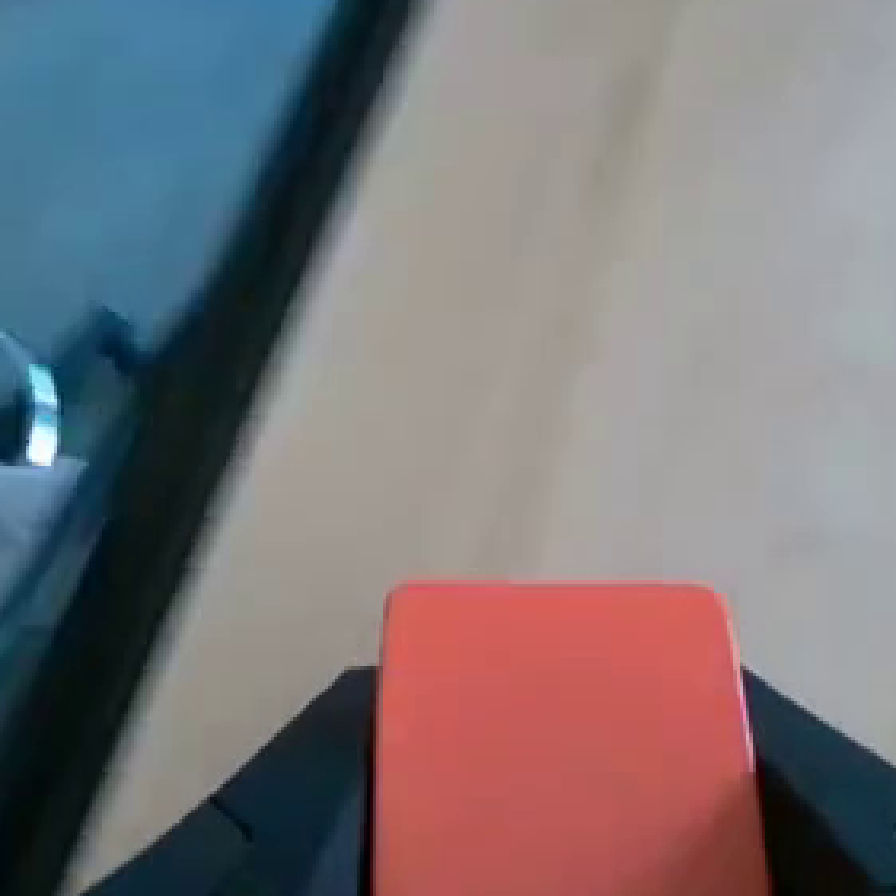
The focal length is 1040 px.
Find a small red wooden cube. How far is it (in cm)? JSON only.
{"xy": [562, 754], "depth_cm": 7.9}
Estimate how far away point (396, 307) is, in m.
0.173
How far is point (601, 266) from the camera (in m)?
0.165
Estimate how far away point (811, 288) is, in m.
0.153
